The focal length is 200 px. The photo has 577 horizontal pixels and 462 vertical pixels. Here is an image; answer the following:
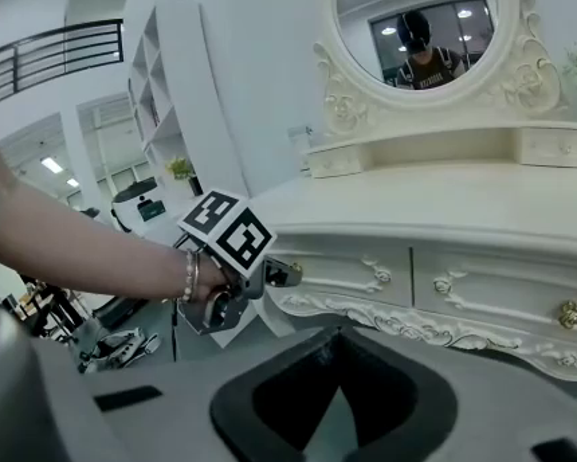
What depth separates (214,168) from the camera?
103.5cm

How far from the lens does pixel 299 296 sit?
42.5 cm

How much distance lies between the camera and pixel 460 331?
205 mm

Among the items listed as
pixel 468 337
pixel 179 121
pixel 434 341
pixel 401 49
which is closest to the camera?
pixel 468 337

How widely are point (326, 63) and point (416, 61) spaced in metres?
0.267

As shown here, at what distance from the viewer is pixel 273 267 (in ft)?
0.913

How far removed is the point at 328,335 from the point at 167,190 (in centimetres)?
172.3

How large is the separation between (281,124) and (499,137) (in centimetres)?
75.7

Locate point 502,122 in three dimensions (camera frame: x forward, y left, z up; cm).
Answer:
(21.7, -39.4, 21.5)

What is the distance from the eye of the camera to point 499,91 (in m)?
0.238

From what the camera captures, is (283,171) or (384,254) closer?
(384,254)

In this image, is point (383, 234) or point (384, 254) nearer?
point (383, 234)

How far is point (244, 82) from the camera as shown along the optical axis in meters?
0.819

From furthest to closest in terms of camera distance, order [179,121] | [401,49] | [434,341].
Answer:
1. [179,121]
2. [401,49]
3. [434,341]

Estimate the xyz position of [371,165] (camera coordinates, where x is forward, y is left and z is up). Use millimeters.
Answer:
(521, -228, 188)

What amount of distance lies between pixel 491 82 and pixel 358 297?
57.2 centimetres

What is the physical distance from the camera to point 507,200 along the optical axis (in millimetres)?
158

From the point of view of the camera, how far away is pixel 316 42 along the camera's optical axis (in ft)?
1.584

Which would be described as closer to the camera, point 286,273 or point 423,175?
point 286,273

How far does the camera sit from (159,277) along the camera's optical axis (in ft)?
0.709

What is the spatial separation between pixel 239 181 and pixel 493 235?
1149 mm

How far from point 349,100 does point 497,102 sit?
0.402 meters

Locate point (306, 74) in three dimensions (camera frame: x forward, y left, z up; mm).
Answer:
(600, -36, 542)
